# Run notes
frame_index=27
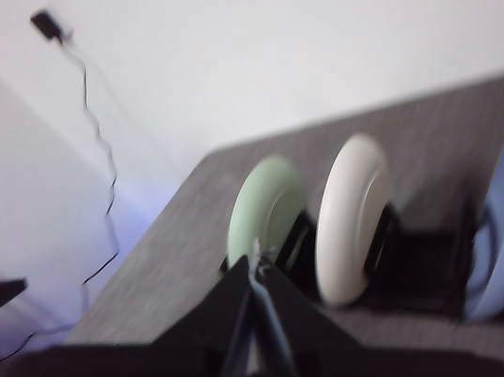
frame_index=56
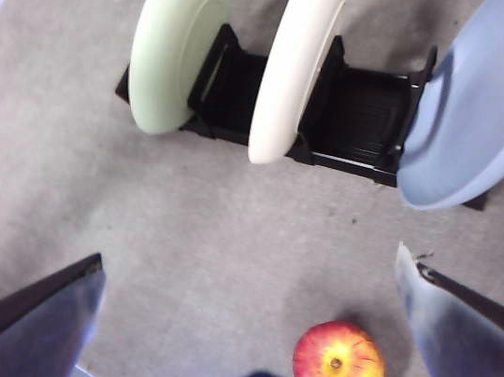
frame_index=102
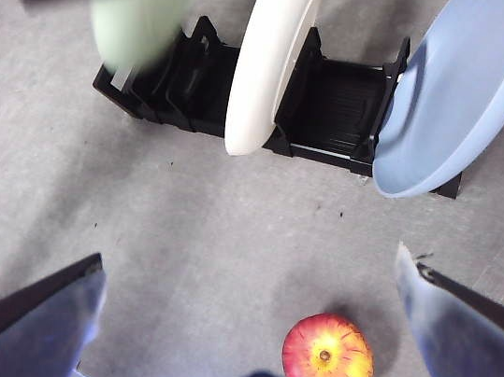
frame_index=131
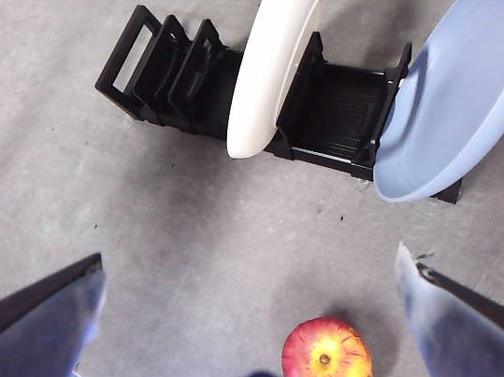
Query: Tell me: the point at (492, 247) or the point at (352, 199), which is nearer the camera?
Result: the point at (492, 247)
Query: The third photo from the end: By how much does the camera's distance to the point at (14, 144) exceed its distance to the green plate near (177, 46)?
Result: 9.9 inches
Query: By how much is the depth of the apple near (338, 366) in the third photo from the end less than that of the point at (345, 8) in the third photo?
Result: 17.1 inches
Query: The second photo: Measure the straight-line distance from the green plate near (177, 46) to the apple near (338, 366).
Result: 15.3 inches
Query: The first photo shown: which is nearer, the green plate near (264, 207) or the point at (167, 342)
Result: the point at (167, 342)
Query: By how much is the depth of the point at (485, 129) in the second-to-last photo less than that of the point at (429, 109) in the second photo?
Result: 6.3 inches
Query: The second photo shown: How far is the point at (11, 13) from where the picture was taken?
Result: 31.1 inches
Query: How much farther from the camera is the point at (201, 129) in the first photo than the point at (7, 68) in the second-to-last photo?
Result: 17.9 inches
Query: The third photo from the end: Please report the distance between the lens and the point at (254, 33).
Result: 21.8 inches
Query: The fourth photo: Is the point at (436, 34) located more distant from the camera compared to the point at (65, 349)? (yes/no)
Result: yes
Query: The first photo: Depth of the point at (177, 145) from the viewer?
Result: 49.0 inches
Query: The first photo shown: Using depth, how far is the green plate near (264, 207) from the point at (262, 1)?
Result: 17.9 inches
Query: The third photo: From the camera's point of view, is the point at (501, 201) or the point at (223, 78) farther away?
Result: the point at (223, 78)
